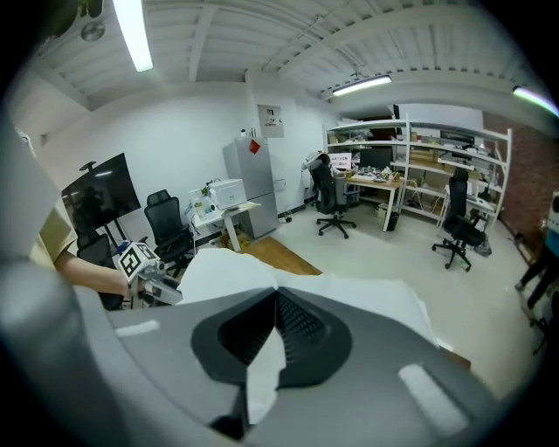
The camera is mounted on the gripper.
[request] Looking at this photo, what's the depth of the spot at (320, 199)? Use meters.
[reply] 1.535 m
